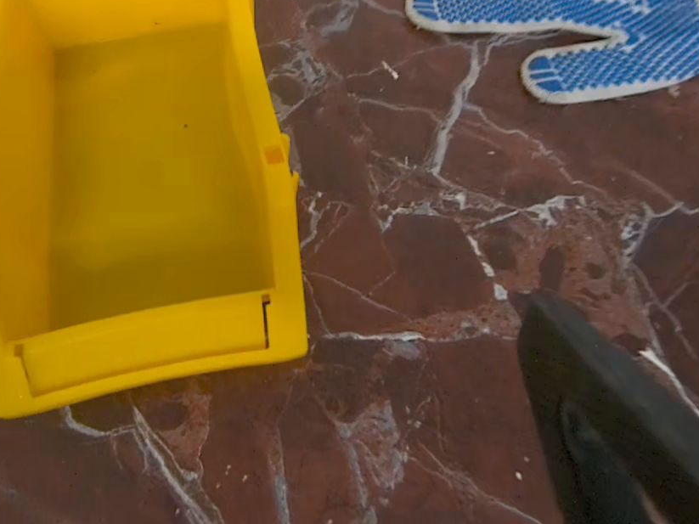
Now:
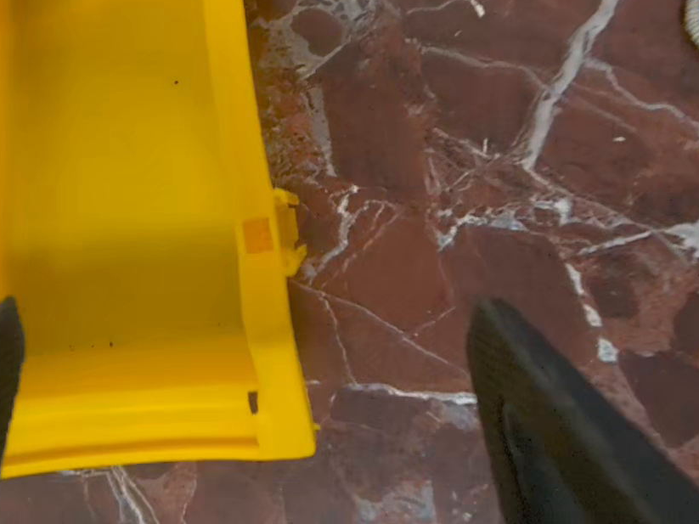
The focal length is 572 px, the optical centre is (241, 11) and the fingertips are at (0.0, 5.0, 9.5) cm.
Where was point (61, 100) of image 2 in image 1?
[91, 142]
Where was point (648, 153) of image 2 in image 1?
[510, 160]
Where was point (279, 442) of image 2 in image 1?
[284, 345]
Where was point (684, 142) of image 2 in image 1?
[531, 152]
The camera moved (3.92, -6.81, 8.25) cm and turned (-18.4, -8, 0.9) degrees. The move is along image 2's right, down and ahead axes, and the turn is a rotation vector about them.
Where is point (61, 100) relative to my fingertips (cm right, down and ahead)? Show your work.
In image 1: (91, 142)
Lens distortion: small
With the camera's turn undone = (91, 142) rotated by (18.4, 8, -0.9) degrees = (177, -44)
Shift in y = -44 - 100 = -144 px
Pixels from centre = -44 - 11 = -55 px
Depth = (focal length * move down - pixels from centre * move ahead) / shift = (572 * (-6.81) - (-55) * 8.25) / (-144) = (-3895.32 - (-453.75)) / (-144) = -3441.57 / (-144) = 23.9 cm
Right of the camera ≈ -7.6 cm
Down from the camera ≈ 3.5 cm
From the fingertips = (right, down, depth) - fingertips = (-7.6, 3.5, 23.9) - (0.0, 5.0, 9.5) = (-7.6, -1.5, 14.4) cm
Between the fingers? no
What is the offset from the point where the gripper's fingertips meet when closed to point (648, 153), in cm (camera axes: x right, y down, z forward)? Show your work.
In image 1: (510, 160)
Lens distortion: small
With the camera's turn undone = (510, 160) rotated by (18.4, 8, -0.9) degrees = (606, -28)
Shift in y = -28 - 153 = -181 px
Pixels from centre = -28 - 11 = -39 px
Depth = (focal length * move down - pixels from centre * move ahead) / shift = (572 * (-6.81) - (-39) * 8.25) / (-181) = (-3895.32 - (-321.75)) / (-181) = -3573.57 / (-181) = 19.7 cm
Right of the camera ≈ 14.0 cm
Down from the camera ≈ 4.6 cm
From the fingertips = (right, down, depth) - fingertips = (14.0, 4.6, 19.7) - (0.0, 5.0, 9.5) = (14.0, -0.4, 10.2) cm
Between the fingers? no
